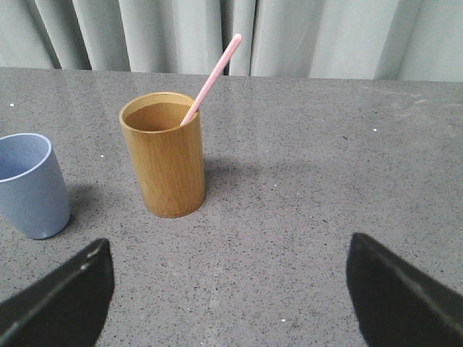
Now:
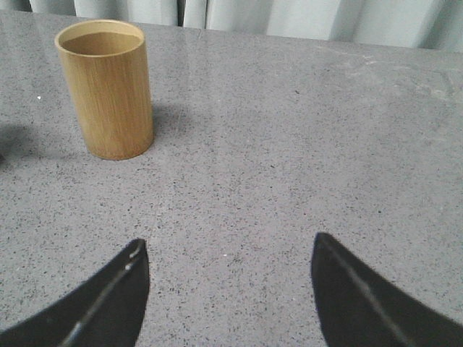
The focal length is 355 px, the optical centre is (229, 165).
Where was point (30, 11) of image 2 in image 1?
[89, 68]
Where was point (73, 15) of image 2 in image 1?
[128, 70]
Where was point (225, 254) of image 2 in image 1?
[283, 319]
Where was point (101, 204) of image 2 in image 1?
[162, 264]
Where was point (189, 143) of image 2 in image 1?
[240, 197]
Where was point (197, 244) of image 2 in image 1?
[254, 308]
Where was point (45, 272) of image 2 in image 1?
[115, 336]
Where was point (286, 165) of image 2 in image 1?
[339, 219]
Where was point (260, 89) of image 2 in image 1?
[307, 136]
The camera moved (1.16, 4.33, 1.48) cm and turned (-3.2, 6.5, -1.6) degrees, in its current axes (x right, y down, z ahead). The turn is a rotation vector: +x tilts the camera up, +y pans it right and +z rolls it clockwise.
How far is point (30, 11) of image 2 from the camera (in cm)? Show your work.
In image 1: (89, 68)
Lens distortion: small
Without the rotation = (89, 68) rotated by (3.2, -6.5, 1.6) degrees = (40, 36)
Disparity in y = 36 - 11 = 25 px
Pixels from centre = 36 - 165 = -129 px
Depth = (focal length * move down - pixels from centre * move ahead) / disparity = (355 * 4.33 - (-129) * 1.48) / 25 = (1537.15 - (-190.92)) / 25 = 1728.07 / 25 = 69.1 cm
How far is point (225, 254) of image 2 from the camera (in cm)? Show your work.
In image 1: (283, 319)
Lens distortion: small
Without the rotation = (283, 319) rotated by (3.2, -6.5, 1.6) degrees = (238, 295)
Disparity in y = 295 - 254 = 41 px
Pixels from centre = 295 - 165 = 130 px
Depth = (focal length * move down - pixels from centre * move ahead) / disparity = (355 * 4.33 - 130 * 1.48) / 41 = (1537.15 - 192.4) / 41 = 1344.75 / 41 = 32.8 cm
